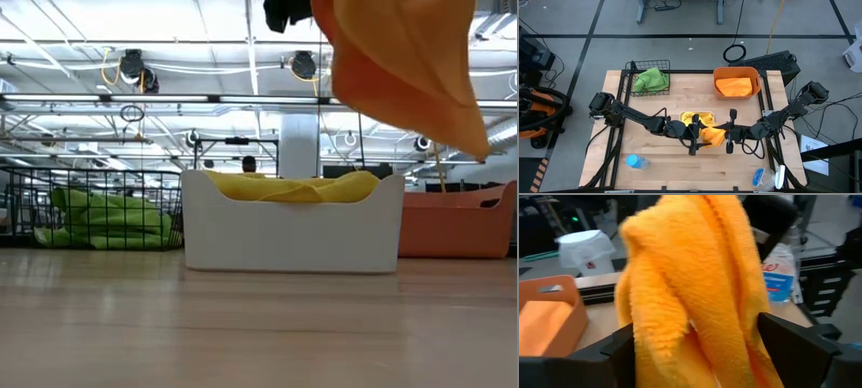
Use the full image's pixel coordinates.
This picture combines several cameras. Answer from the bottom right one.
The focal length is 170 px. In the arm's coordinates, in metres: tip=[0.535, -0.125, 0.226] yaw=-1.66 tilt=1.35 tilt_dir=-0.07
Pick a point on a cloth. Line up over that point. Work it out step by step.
Cloth: pixel (696, 291)
Where the gripper would land: (707, 323)
Offset right in the image: about -0.004 m
Offset up in the image: about -0.017 m (as if seen from straight overhead; perspective puts the point's pixel above the landing spot)
Image right, in the arm's axes = (cos(yaw), sin(yaw)) = (cos(-1.66), sin(-1.66)) = (-0.089, -0.996)
Image up, in the arm's axes = (-sin(yaw), cos(yaw)) = (0.996, -0.089)
Move = offset right * image right + offset up * image up = -0.004 * (-0.089, -0.996) + (-0.017) * (0.996, -0.089) = (-0.017, 0.005) m
New position = tip + move = (0.535, -0.125) + (-0.017, 0.005) = (0.518, -0.120) m
Length of the move = sqrt((-0.017)^2 + 0.005^2) = 0.018 m
Already lined up (within 0.02 m)? 0.018 < 0.02, so yes
